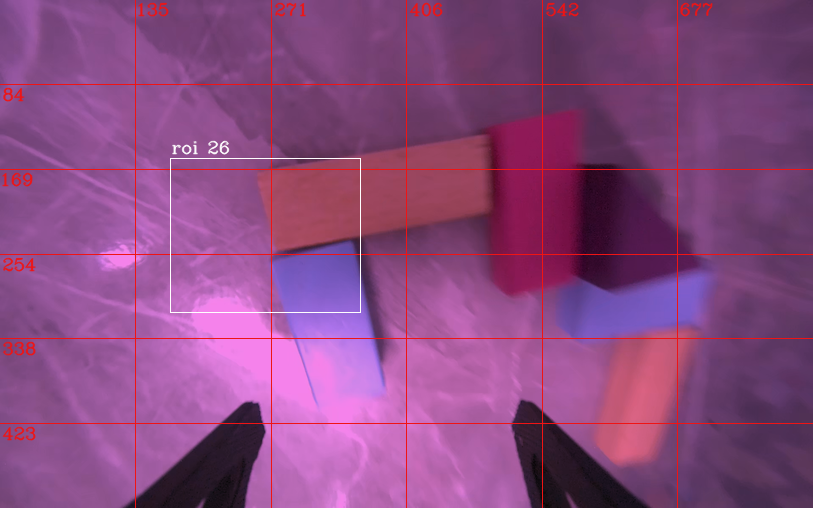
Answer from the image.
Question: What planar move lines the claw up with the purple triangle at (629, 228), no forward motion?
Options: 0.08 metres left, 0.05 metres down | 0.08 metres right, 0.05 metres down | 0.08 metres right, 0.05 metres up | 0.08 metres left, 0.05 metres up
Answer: 0.08 metres right, 0.05 metres up

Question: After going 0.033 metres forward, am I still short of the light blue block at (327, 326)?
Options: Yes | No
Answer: No

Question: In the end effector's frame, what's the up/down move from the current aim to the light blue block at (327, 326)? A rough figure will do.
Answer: 0.02 metres up.

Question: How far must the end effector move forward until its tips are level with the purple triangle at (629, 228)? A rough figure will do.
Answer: 0.03 metres.

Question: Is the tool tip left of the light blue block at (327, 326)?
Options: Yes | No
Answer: No

